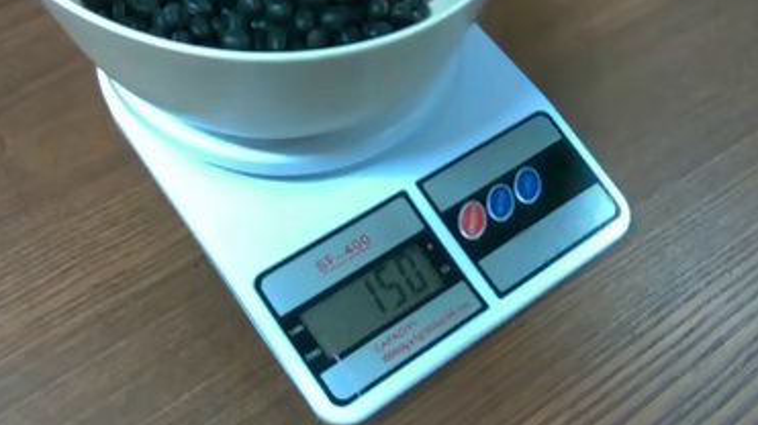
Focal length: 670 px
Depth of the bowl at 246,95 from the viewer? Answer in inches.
7.3 in.
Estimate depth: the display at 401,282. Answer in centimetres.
24.4 cm.
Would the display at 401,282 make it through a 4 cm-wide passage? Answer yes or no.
Yes.
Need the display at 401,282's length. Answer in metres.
0.051 m.
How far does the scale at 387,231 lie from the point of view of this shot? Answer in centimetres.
24.8 cm.
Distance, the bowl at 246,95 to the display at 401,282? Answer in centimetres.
8.8 cm.
